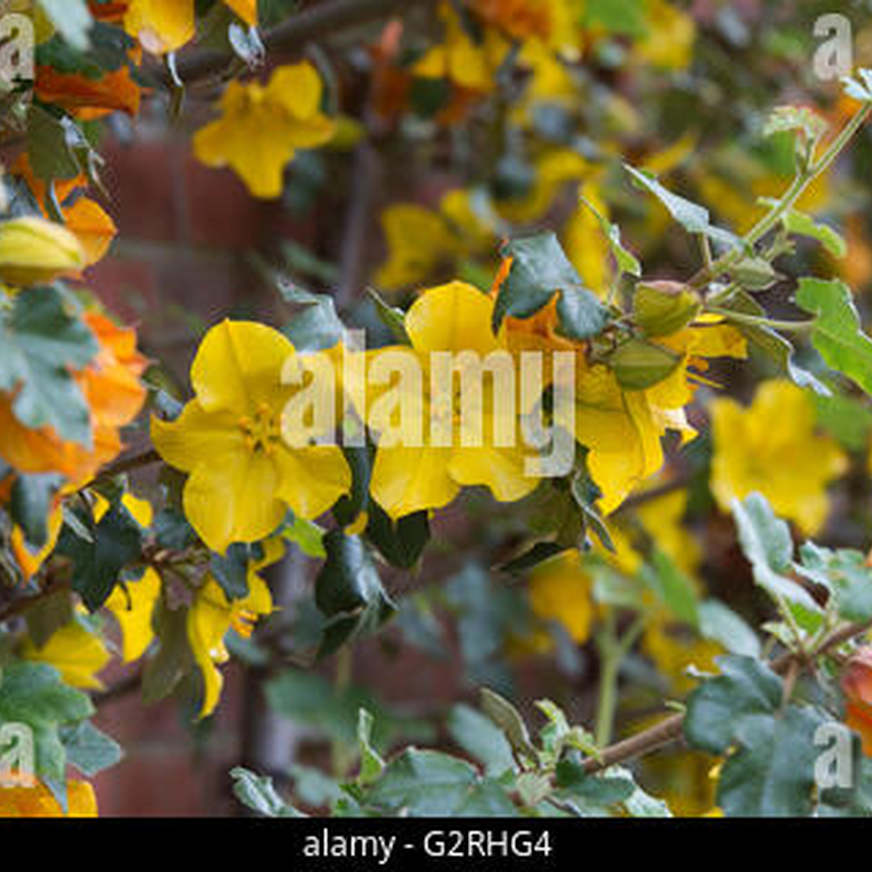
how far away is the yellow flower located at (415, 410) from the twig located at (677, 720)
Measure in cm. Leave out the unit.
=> 10.2
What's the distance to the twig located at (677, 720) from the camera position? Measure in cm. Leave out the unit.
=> 50.9
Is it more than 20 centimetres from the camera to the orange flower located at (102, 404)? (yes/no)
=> Yes.
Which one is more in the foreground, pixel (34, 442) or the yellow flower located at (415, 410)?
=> pixel (34, 442)
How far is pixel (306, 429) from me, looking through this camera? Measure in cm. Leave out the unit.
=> 50.8
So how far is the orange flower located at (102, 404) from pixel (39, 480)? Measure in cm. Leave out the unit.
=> 2.3
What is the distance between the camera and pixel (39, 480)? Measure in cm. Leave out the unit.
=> 44.3
